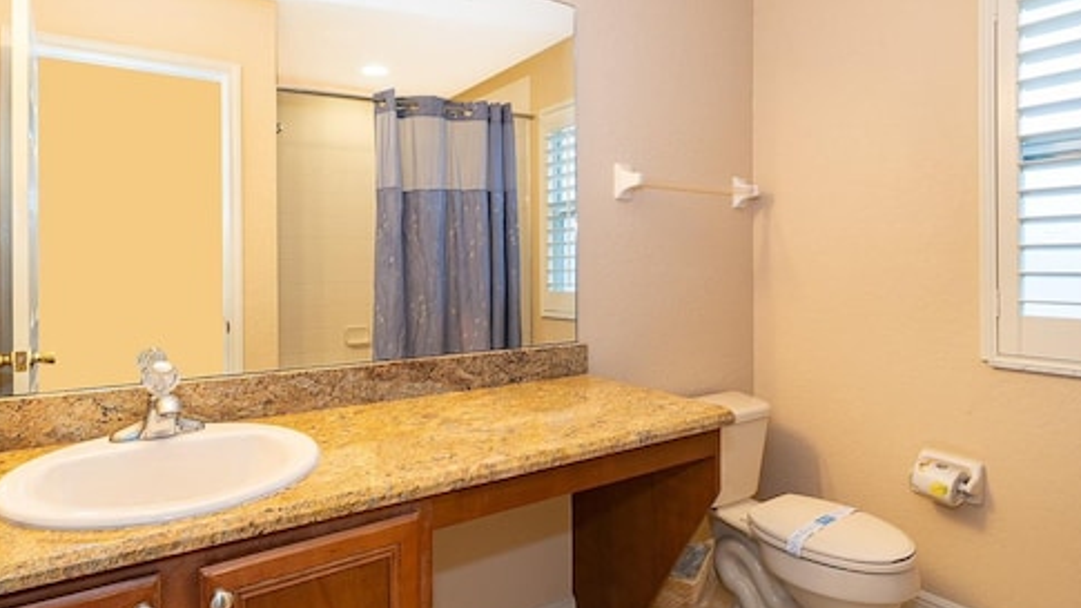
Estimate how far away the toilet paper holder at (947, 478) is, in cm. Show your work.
Opposite edges: (909, 478), (984, 478)
Physical size: about 21.9 cm
Size in the image = 984 - 909 = 75 px
Focal length: about 610 px
Distance from the camera = focal length * physical size / size in the image = 610 * 21.9 / 75 = 178.1 cm
